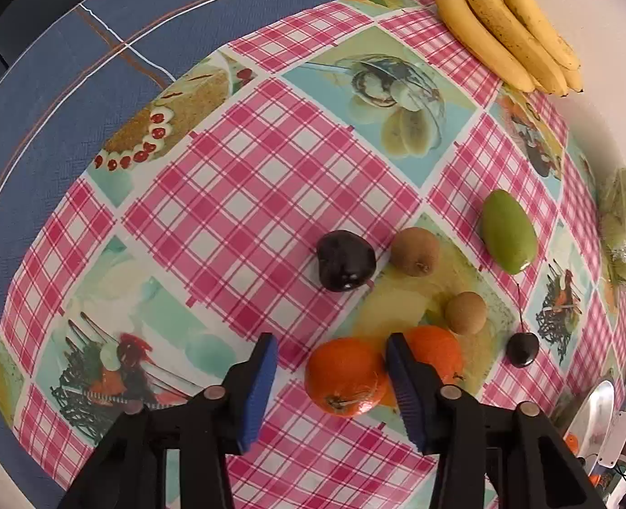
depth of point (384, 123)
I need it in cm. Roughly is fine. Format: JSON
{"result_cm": 16}
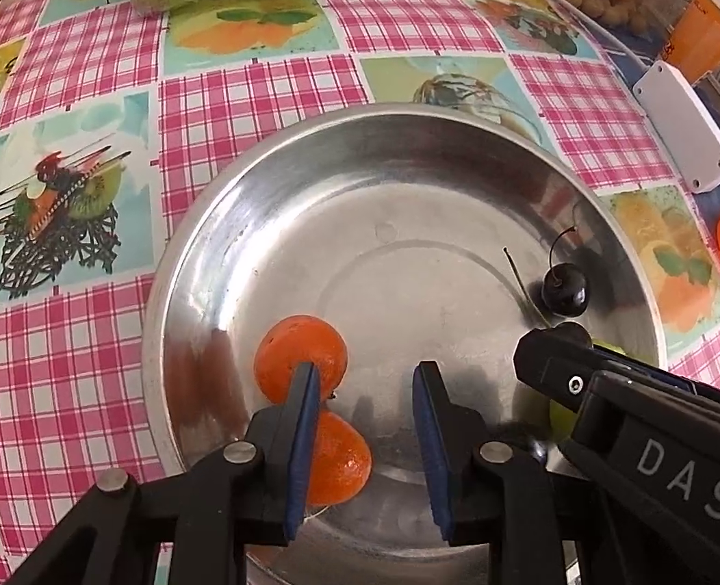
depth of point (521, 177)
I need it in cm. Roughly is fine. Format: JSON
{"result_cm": 21}
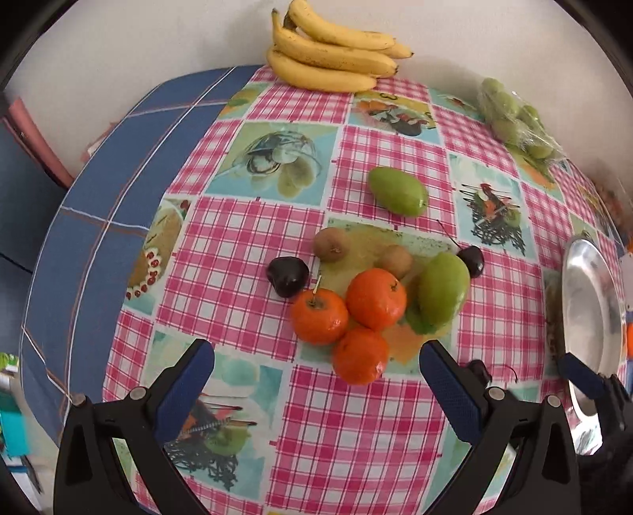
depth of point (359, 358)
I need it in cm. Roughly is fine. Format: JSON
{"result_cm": 13}
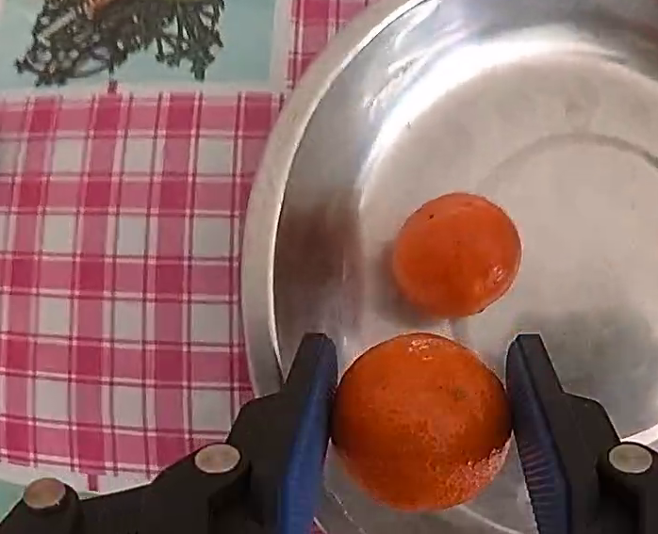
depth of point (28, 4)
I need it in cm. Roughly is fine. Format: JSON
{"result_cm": 19}
